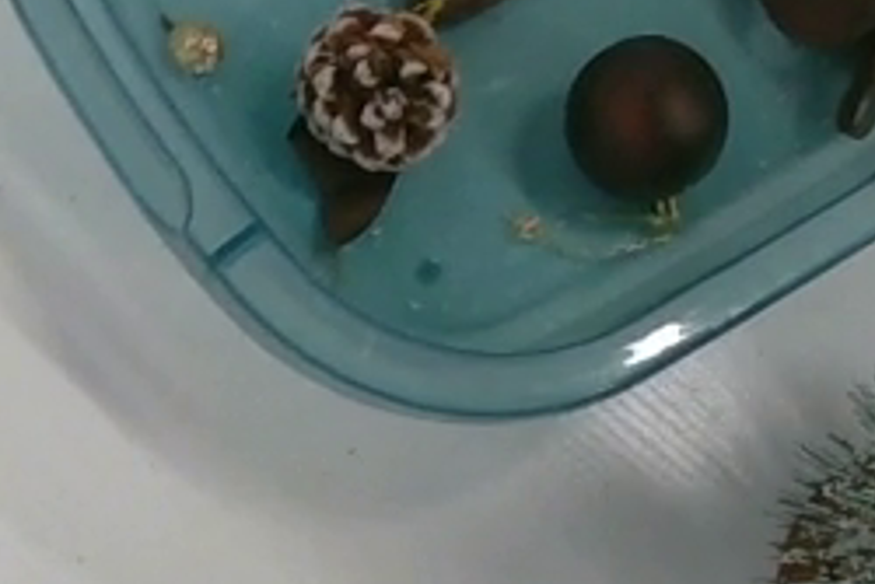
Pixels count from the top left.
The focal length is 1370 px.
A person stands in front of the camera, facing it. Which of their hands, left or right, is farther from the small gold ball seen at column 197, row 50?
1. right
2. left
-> 2
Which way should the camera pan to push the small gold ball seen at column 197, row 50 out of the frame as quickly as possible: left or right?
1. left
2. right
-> 2
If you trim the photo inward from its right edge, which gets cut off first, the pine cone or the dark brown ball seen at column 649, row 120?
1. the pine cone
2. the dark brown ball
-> 2
